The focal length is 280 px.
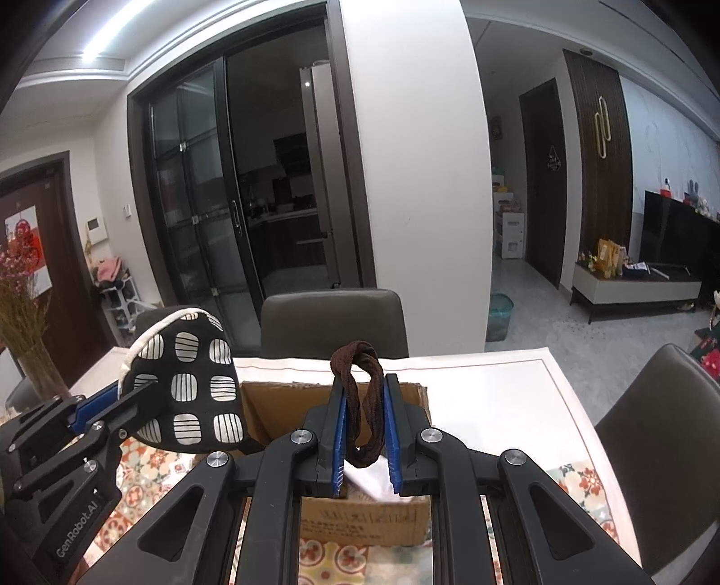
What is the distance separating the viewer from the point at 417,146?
1.066m

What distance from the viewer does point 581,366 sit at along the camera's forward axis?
4.389 feet

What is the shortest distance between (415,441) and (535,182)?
3426 mm

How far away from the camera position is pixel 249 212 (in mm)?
3427

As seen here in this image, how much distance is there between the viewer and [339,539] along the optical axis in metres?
0.237

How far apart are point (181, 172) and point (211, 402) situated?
1.854 m

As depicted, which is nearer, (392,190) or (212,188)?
(392,190)

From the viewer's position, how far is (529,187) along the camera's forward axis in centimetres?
264.2

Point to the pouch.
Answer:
(189, 387)

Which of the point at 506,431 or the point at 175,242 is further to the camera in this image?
the point at 175,242

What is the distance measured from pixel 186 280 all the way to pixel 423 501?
6.756ft

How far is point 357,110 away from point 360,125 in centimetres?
7.6

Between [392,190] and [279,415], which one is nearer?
[279,415]

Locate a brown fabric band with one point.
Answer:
(360, 391)

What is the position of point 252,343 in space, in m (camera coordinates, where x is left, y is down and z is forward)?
(0.794, 0.238, 1.852)

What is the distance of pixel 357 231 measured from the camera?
129.4 cm

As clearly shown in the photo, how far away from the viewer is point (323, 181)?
1.425 m

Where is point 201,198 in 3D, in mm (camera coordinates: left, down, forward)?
(1003, -690, 1399)

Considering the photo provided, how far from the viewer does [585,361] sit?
4.496ft
